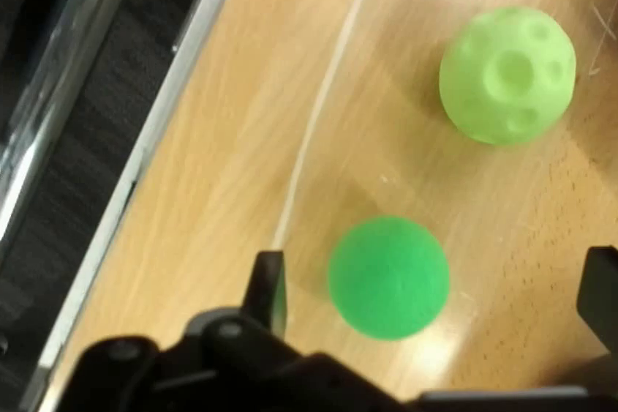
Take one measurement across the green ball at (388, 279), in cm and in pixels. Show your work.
Physical span ≈ 5.6 cm
Endpoints: (360, 223), (416, 333)
Span in pixels = √((416 - 360)² + (333 - 223)²) = 123 px
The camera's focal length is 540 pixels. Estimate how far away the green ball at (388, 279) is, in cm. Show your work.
Depth = focal length · physical span / span in pixels = 540 · 5.6 / 123 = 24.6 cm
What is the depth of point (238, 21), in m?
0.255
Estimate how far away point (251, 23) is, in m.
0.257
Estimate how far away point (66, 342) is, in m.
0.246
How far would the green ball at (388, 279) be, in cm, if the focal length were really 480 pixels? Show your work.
Depth = focal length · physical span / span in pixels = 480 · 5.6 / 123 = 21.9 cm
